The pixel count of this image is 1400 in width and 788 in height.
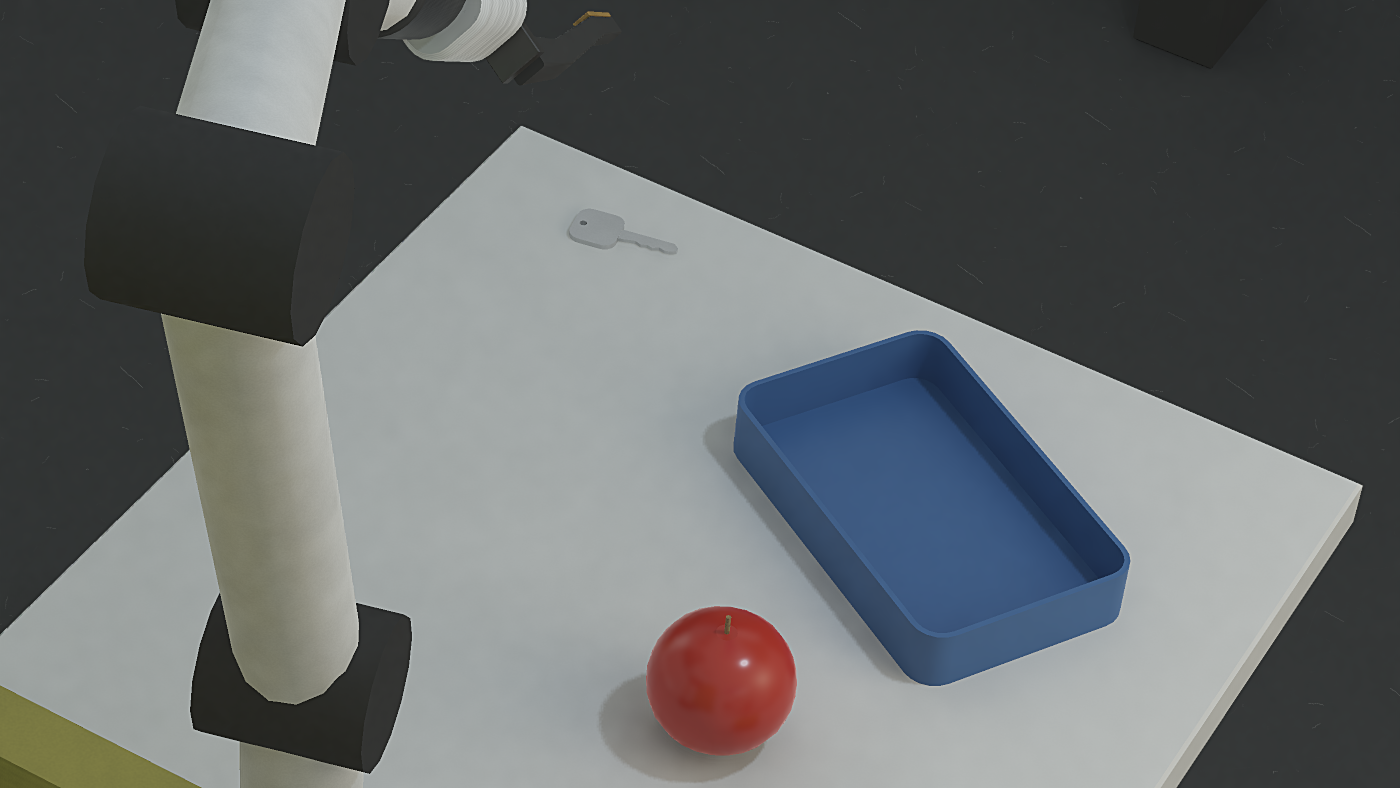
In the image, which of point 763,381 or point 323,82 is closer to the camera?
point 323,82

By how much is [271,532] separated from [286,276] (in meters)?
0.185

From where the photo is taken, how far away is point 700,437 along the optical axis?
1.999m

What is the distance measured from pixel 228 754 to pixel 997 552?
15.71 inches

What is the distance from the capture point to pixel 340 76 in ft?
10.392

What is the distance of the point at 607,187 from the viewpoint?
2140 millimetres

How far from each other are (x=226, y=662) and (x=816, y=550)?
1.477 feet

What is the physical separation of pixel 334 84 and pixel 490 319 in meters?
1.141

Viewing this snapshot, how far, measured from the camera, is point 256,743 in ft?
5.181

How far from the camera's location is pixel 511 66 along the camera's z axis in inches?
67.25

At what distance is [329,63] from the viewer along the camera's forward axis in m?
1.461

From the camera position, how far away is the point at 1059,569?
76.54 inches

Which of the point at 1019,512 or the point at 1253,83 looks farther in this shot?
the point at 1253,83

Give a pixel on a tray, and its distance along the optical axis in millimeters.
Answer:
[930,507], 1970 millimeters

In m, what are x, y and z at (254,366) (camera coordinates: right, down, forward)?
(-0.153, -0.009, 1.347)

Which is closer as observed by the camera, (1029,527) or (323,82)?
(323,82)

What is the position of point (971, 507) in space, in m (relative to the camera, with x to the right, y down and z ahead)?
(0.136, 0.057, 1.972)

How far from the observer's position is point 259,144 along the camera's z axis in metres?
1.299
